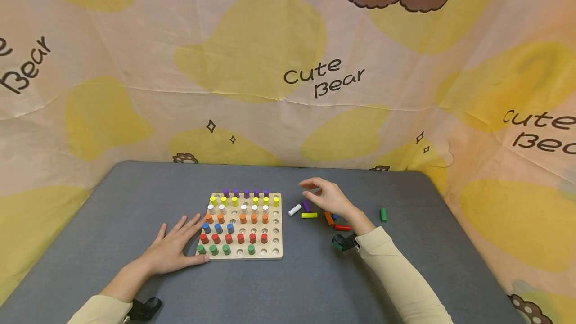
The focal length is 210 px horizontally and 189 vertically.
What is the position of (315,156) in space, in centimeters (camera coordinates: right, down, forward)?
(7.3, -1.7, 64.9)

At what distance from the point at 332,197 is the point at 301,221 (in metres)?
0.14

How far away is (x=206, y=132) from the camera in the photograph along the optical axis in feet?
1.90

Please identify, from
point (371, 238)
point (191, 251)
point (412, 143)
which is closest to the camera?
point (371, 238)

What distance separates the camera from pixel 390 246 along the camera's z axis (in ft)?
1.30

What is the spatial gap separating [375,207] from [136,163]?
2.443 ft

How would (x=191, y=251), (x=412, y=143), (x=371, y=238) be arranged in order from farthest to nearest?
1. (x=412, y=143)
2. (x=191, y=251)
3. (x=371, y=238)

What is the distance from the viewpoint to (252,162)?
678 millimetres

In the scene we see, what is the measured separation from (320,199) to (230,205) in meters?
0.24

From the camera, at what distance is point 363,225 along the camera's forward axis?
42.7 cm

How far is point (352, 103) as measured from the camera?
52.2 centimetres

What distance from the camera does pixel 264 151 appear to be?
639 mm

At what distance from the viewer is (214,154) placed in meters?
0.65

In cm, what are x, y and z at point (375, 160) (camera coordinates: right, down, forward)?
(27.5, -0.5, 69.2)

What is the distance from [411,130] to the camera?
62.6 centimetres

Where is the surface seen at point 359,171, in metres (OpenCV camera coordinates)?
(0.233, 0.039, 0.721)

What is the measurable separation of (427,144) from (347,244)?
478mm

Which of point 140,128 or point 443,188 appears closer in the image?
point 140,128

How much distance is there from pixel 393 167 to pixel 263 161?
17.50 inches

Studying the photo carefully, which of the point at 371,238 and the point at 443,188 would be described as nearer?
the point at 371,238

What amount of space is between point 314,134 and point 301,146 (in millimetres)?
57

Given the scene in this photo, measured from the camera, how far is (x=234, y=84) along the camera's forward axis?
1.586 feet

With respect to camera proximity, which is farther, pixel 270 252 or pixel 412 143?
pixel 412 143
